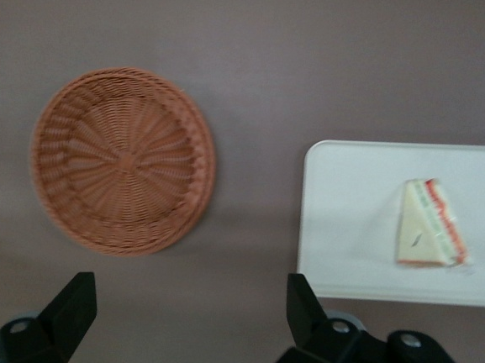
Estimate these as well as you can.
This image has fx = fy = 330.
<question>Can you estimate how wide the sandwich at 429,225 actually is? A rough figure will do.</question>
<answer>About 0.09 metres</answer>
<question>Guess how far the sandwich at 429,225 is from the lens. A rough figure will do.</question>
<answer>About 0.54 metres</answer>
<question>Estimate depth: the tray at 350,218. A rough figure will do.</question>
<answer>About 0.54 metres</answer>
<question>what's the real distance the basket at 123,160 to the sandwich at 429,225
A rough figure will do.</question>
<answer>About 0.52 metres</answer>
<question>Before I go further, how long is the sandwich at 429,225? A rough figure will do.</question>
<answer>About 0.15 metres</answer>
